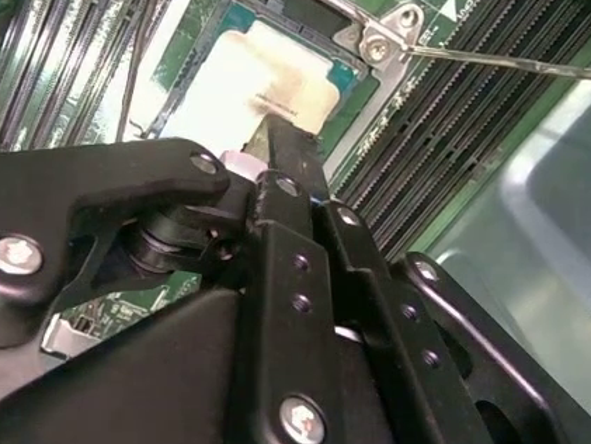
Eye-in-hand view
lens-to-spot at [215, 197] distance: 0.109 metres
depth of the spot at [497, 160]: 0.206 metres
the spot at [463, 373] distance to camera: 0.110 metres
further back: the spot at [299, 52] or the spot at [406, 367]: The spot at [299, 52]
the spot at [138, 136] vs the spot at [270, 377] farther: The spot at [138, 136]
